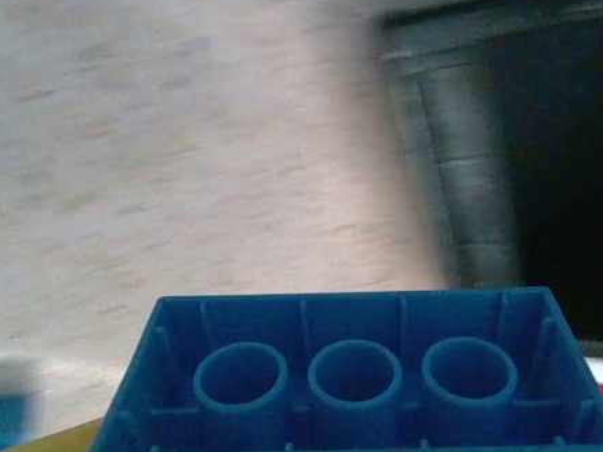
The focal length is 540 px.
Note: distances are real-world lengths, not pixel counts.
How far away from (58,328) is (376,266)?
0.363 feet

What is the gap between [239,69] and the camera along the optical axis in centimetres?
16.1

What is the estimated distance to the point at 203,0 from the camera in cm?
15.1

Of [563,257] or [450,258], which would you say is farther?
[563,257]

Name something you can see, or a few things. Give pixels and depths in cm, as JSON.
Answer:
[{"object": "plain blue brick", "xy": [358, 419], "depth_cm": 7.1}]

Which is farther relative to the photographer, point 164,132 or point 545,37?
point 545,37

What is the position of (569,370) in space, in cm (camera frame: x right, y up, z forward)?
(3.9, -2.1, 7.4)

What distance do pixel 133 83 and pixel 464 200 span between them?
0.333ft

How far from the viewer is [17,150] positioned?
149 millimetres

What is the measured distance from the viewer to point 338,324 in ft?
0.29

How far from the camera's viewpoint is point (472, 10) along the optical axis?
0.433ft

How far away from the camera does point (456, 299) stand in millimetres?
85

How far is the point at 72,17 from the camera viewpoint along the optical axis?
0.467ft

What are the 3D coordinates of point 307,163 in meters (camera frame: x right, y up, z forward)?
(0.002, 0.021, 0.180)

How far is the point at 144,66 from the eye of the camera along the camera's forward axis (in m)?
0.15

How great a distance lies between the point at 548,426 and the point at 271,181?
0.12 metres

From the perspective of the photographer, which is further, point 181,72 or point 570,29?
point 570,29

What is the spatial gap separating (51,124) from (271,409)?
0.11 m
